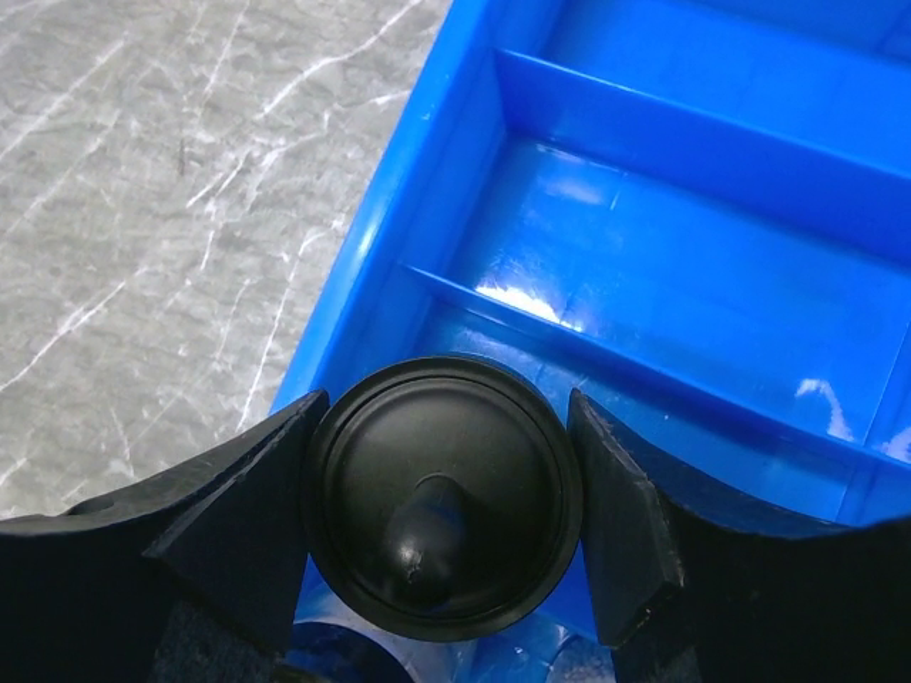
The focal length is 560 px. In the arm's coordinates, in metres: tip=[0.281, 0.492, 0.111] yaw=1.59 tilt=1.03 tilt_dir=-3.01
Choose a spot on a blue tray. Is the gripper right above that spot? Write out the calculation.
Blue tray: pixel (641, 202)
Where the gripper would land: (446, 408)
Gap right in the picture ≈ 0.064 m
Gap up in the picture ≈ 0.088 m
Picture right, in the arm's axes = (cos(yaw), sin(yaw)) = (cos(1.59), sin(1.59)) = (-0.019, 1.000)
Picture up, in the arm's axes = (-sin(yaw), cos(yaw)) = (-1.000, -0.019)
Move = gap right · picture right + gap up · picture up = 0.064 · (-0.019, 1.000) + 0.088 · (-1.000, -0.019) = (-0.089, 0.062) m
Goal = tip + move = (0.281, 0.492) + (-0.089, 0.062) = (0.192, 0.554) m
Distance to move = √((-0.089)² + 0.062²) = 0.108 m
Lined up (within 0.02 m)? 0.108 ≥ 0.02, so no
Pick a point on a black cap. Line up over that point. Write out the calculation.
Black cap: pixel (444, 483)
Where the gripper would land: (446, 408)
Gap right in the picture ≈ 0.009 m
Gap up in the picture ≈ -0.016 m
Picture right, in the arm's axes = (cos(yaw), sin(yaw)) = (cos(1.59), sin(1.59)) = (-0.019, 1.000)
Picture up, in the arm's axes = (-sin(yaw), cos(yaw)) = (-1.000, -0.019)
Move = gap right · picture right + gap up · picture up = 0.009 · (-0.019, 1.000) + (-0.016) · (-1.000, -0.019) = (0.016, 0.009) m
Goal = tip + move = (0.281, 0.492) + (0.016, 0.009) = (0.297, 0.501) m
Distance to move = √(0.016² + 0.009²) = 0.018 m
Lined up to begin with (within 0.02 m)? 0.018 < 0.02, so yes
